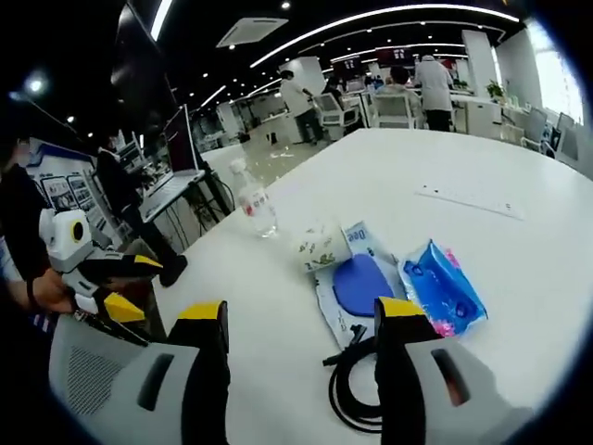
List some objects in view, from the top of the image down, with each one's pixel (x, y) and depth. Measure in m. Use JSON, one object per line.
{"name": "office chair", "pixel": [391, 110], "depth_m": 1.818}
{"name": "office chair", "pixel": [335, 119], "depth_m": 2.658}
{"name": "laptop", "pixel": [182, 158], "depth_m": 0.611}
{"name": "clear plastic bottle", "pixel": [252, 197], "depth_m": 0.375}
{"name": "white patterned paper cup", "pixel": [322, 245], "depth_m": 0.267}
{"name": "blue plastic packet", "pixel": [433, 278], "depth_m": 0.201}

